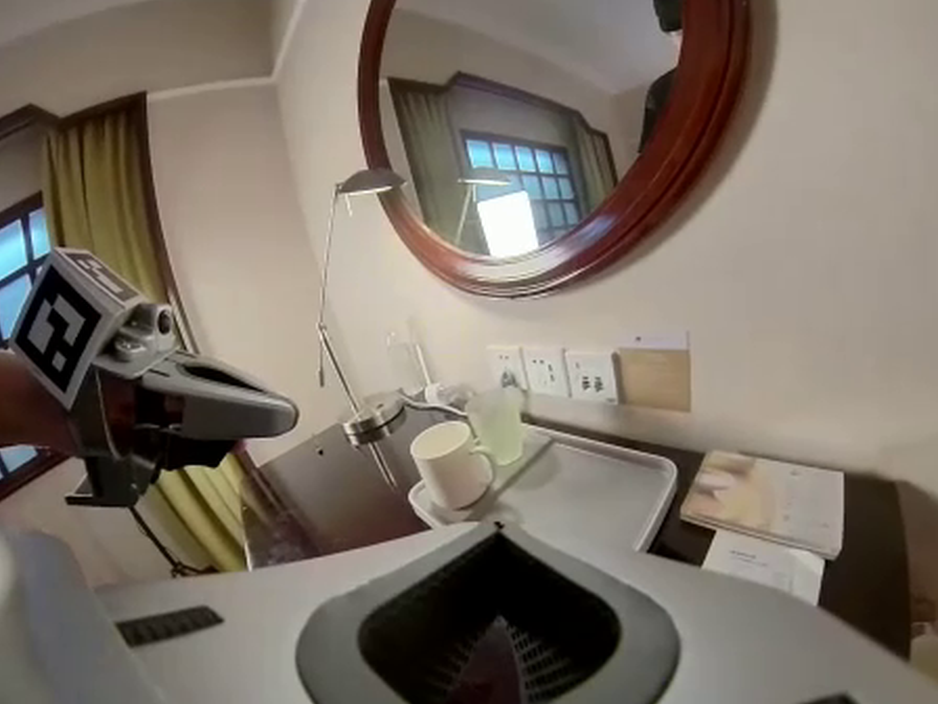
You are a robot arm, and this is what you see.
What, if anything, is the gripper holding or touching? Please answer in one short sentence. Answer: The gripper does not appear to be holding or touching anything.
At what distance from the camera does the cup located at (x=447, y=464) appear, in millimetres? Just the number. Answer: 374
In the real world, how wide is the cup located at (x=447, y=464), in millimetres? Just the number. Answer: 88
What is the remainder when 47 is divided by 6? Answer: The remainder is 5.
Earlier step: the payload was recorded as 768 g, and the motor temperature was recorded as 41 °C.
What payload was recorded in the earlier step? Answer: 768 g.
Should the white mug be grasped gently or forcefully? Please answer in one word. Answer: Gently.
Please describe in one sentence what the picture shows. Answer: The picture shows a dark desk against a wall with a desk lamp, a tray, a white mug, a pale green cup and some printed materials, beneath a round wood-framed mirror, with gripper equipment in the foreground.
